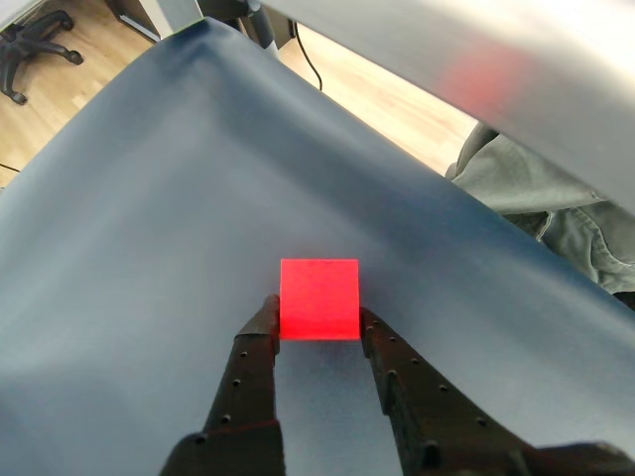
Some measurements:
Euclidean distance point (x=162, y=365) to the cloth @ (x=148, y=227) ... 8.9 centimetres
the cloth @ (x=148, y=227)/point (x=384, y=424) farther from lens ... The cloth @ (x=148, y=227)
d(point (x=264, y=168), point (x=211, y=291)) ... 8.8 centimetres
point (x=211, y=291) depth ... 15.5 centimetres
